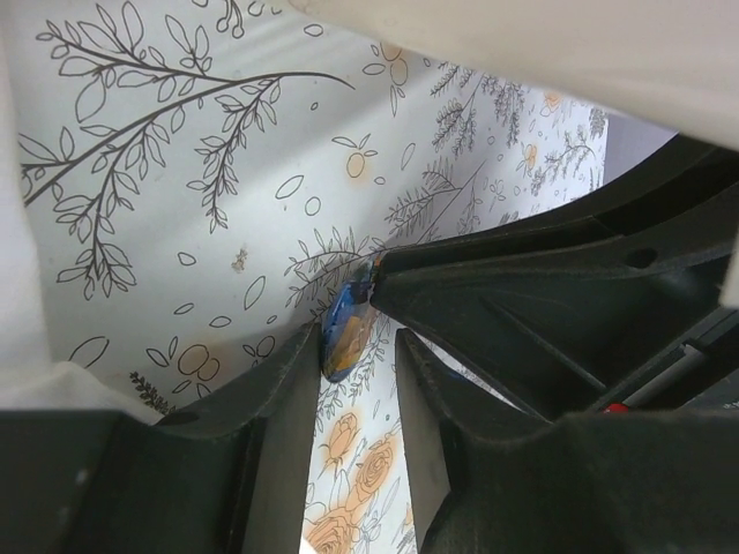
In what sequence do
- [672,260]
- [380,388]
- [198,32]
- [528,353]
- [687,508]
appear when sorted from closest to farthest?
1. [687,508]
2. [198,32]
3. [672,260]
4. [528,353]
5. [380,388]

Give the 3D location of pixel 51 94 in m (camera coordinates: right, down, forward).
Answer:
(-0.057, -0.034, 0.082)

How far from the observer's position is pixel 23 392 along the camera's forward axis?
0.08m

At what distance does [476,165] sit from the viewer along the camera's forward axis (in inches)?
8.35

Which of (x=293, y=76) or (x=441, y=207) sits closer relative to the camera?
(x=293, y=76)

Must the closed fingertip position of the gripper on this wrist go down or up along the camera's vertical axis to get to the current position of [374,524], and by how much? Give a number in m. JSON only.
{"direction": "down", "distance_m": 0.103}

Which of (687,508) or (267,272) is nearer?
(687,508)

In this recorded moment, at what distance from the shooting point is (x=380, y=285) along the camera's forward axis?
0.498ft

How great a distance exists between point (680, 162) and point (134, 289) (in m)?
0.17

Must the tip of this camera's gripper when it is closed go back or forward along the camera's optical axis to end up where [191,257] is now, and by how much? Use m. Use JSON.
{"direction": "back", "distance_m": 0.038}

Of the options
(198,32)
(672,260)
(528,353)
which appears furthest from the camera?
(528,353)

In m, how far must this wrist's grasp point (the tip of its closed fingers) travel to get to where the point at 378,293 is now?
0.02

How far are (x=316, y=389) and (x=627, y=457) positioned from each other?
0.407 feet

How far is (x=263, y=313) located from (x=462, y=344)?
0.225 ft

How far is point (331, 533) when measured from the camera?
195 millimetres

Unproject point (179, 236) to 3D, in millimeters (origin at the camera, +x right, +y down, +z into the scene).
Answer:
(-43, -11, 108)

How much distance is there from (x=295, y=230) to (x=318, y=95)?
39 mm

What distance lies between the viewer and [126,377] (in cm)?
10.6

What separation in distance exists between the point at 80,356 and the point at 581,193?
0.36 meters

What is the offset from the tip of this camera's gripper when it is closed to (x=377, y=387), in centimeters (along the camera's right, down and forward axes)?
(0.8, 2.7, 4.4)

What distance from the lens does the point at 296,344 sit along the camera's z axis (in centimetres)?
12.1

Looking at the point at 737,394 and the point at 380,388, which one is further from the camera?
the point at 380,388

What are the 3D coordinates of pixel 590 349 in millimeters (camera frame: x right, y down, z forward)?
(76, 22, 149)

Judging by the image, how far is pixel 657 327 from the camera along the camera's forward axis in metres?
0.14

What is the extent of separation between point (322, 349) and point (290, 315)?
1.8 centimetres

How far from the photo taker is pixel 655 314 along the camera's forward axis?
0.449 ft

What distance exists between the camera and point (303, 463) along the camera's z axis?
99 millimetres
